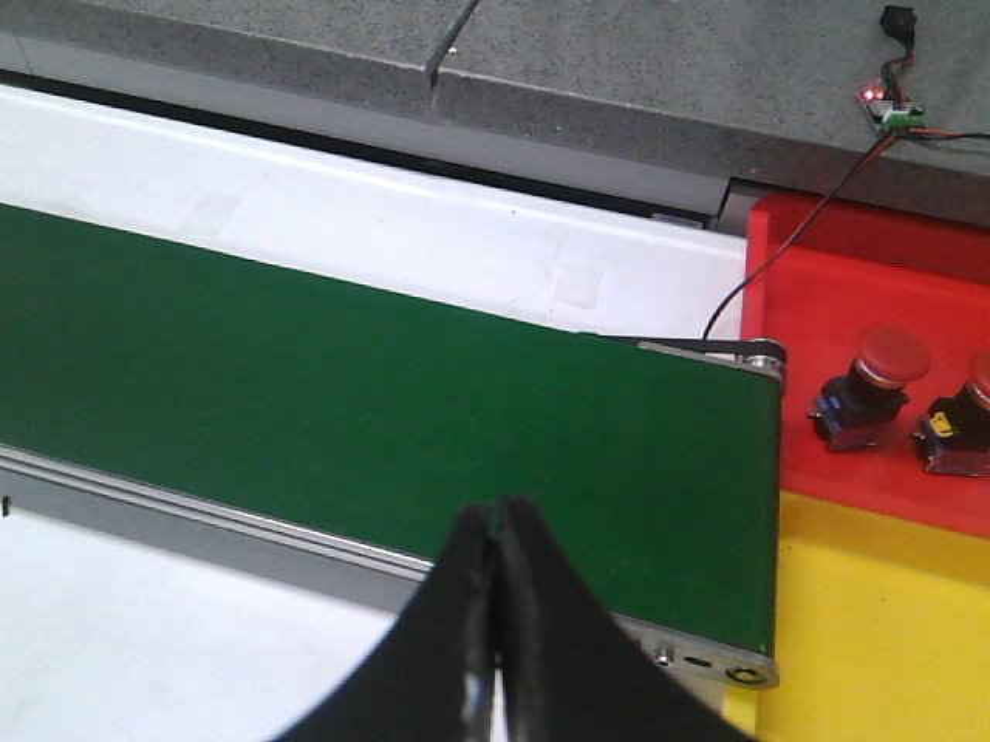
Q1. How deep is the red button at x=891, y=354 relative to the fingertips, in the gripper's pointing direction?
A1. 10.8 in from the fingertips.

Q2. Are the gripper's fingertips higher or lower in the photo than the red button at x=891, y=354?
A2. In the photo, the gripper's fingertips appear lower than the red button at x=891, y=354.

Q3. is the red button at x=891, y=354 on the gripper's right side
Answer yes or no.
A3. yes

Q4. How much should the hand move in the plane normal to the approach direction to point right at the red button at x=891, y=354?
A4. It's 8.2 in to the right and 2.8 in down in the gripper's frame.

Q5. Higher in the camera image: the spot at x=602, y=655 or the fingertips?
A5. In the camera image, the fingertips appear higher than the spot at x=602, y=655.

